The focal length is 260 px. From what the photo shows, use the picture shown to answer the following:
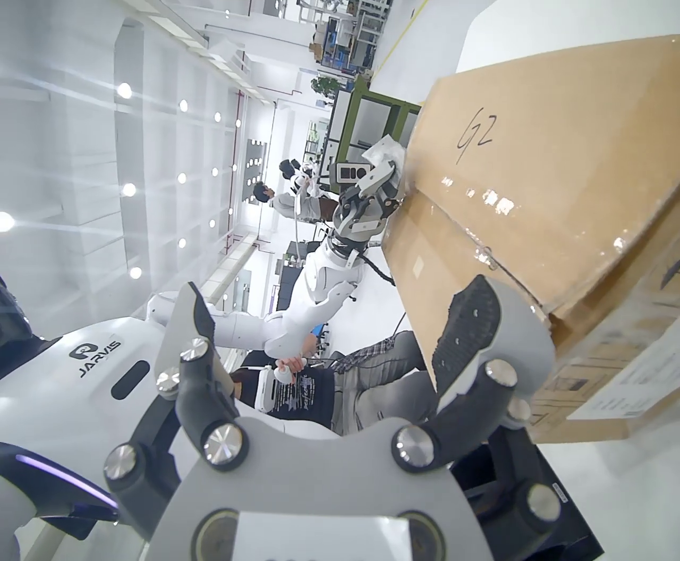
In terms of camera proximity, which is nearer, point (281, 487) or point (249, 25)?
point (281, 487)

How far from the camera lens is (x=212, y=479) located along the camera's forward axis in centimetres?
5.2

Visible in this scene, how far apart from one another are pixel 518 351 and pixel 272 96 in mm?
7424

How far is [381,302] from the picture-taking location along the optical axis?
261.9 centimetres

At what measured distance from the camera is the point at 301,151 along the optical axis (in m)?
6.168

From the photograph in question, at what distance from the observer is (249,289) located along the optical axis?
21.617ft

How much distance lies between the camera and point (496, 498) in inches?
2.49

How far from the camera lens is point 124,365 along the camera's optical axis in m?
0.361

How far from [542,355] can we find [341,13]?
20.581 ft

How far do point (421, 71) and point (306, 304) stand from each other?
3136mm

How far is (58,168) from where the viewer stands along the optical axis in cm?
353.5

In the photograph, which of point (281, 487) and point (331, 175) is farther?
point (331, 175)

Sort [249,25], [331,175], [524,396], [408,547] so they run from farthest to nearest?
[249,25] > [331,175] > [524,396] > [408,547]

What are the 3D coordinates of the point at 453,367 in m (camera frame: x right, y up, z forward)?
(0.038, -0.030, 0.079)

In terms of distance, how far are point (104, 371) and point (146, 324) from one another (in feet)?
0.449

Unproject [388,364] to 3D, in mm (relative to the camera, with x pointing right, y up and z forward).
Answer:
(214, -357, 974)

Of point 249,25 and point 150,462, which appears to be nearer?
point 150,462

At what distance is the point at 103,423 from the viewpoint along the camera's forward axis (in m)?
0.304

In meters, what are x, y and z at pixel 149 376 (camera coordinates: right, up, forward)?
(-0.286, -0.162, 0.382)

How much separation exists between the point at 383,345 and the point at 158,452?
1.020m

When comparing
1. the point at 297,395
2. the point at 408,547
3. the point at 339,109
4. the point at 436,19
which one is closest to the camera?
the point at 408,547

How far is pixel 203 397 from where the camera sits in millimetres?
67

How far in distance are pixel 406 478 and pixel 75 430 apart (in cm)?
43.5
